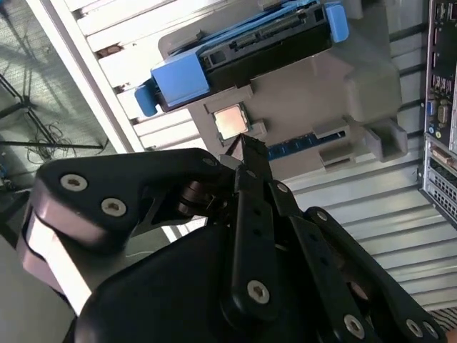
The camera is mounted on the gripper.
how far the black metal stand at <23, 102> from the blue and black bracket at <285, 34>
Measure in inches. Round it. 54 in
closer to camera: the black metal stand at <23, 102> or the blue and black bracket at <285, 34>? the blue and black bracket
